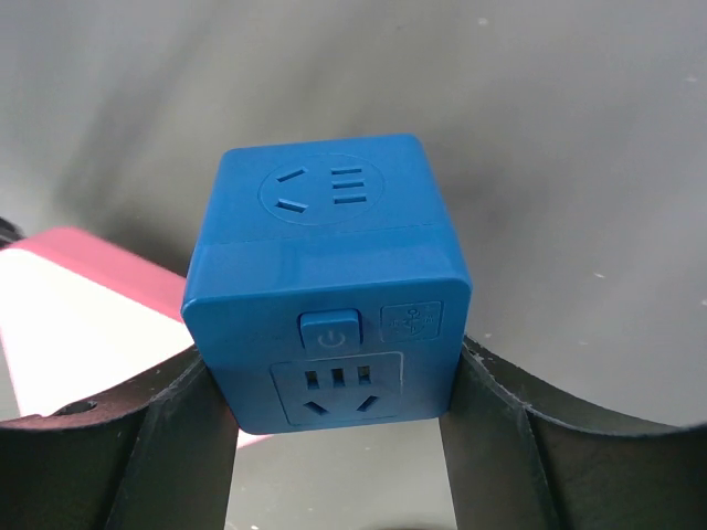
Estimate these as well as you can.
> If a crop mistakenly cut the pink triangular socket strip out of the photo, which half was kept, right or left?
right
> If the image were flipped only top to bottom, which side of the blue cube socket would the pink triangular socket strip be on, right or left?
left
> Suppose a depth-based mist overlay is applied to the picture. Which of the blue cube socket or the pink triangular socket strip would be hidden less by the mist?
the blue cube socket
> With view-space z negative in front of the camera, would the pink triangular socket strip or the blue cube socket have a z of greater magnitude? Answer the blue cube socket or the pink triangular socket strip.
the pink triangular socket strip
